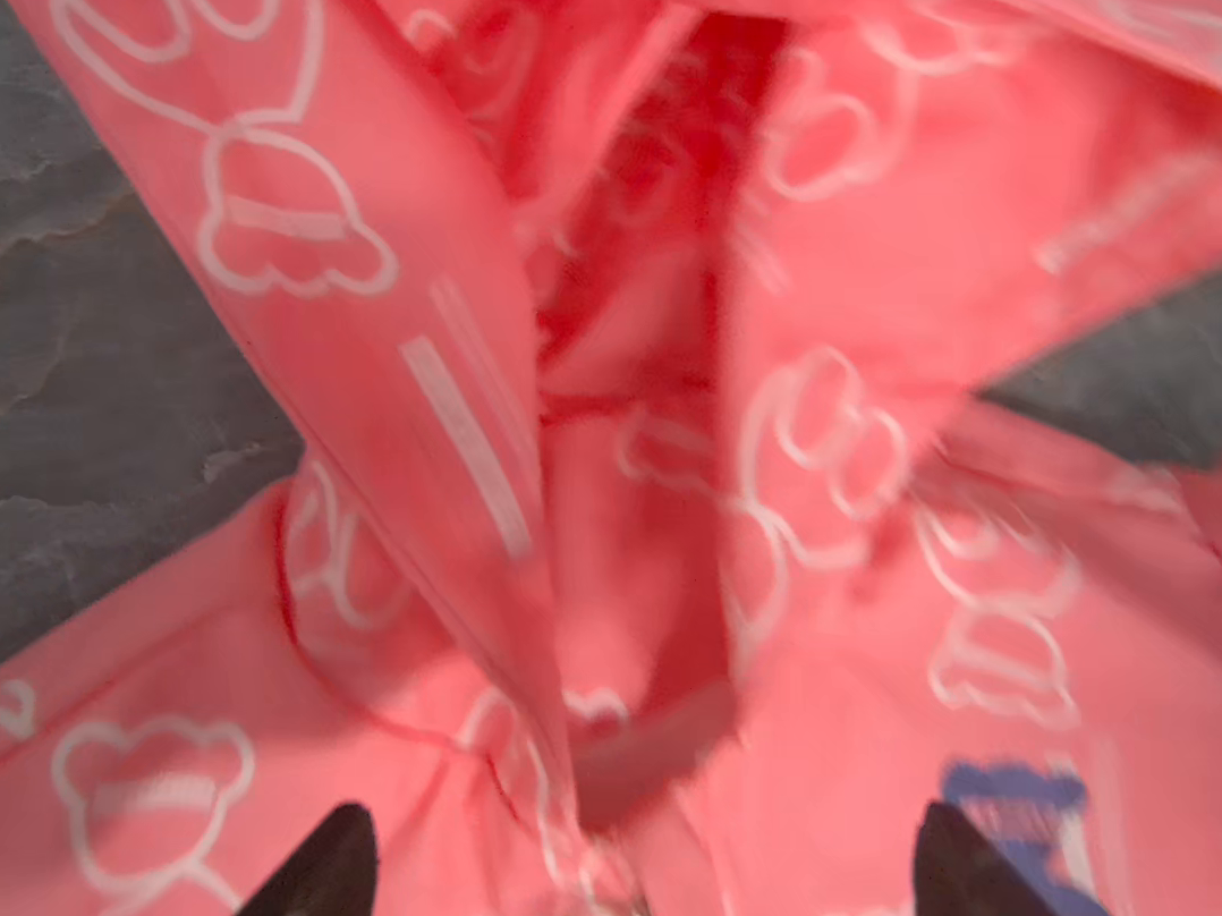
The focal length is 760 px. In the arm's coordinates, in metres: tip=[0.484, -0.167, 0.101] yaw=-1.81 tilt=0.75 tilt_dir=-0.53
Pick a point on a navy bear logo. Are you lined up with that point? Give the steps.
Navy bear logo: at (1016, 802)
Where the gripper would land if lowered vertically: (562, 777)
Error right in the image ≈ 0.113 m
Error up in the image ≈ -0.014 m
Image right, in the arm's axes = (cos(yaw), sin(yaw)) = (cos(-1.81), sin(-1.81)) = (-0.237, -0.972)
Image up, in the arm's axes = (-sin(yaw), cos(yaw)) = (0.972, -0.237)
Move = error right * image right + error up * image up = 0.113 * (-0.237, -0.972) + (-0.014) * (0.972, -0.237) = (-0.040, -0.107) m
Goal = tip + move = (0.484, -0.167) + (-0.040, -0.107) = (0.444, -0.274) m
Length of the move = sqrt((-0.040)^2 + (-0.107)^2) = 0.114 m
Lined up (within 0.02 m)? 0.114 >= 0.02, so no
